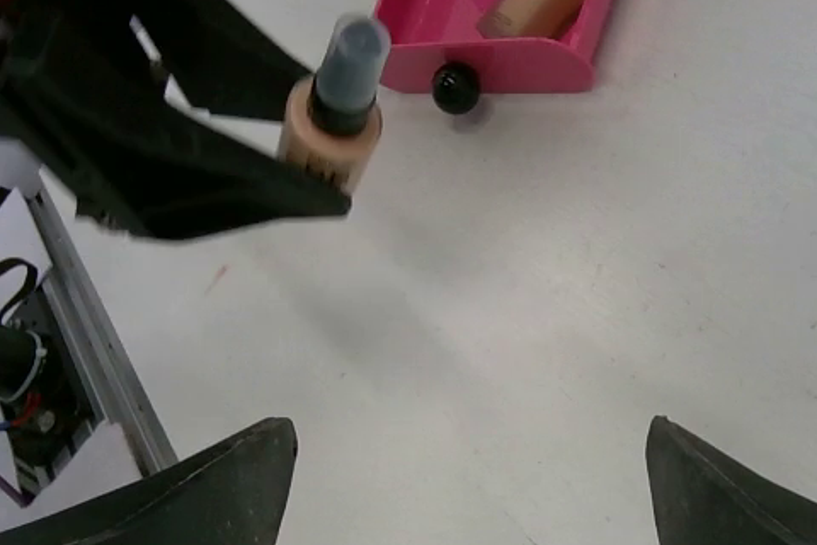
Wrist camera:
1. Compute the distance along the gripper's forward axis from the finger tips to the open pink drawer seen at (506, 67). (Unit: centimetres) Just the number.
29.9
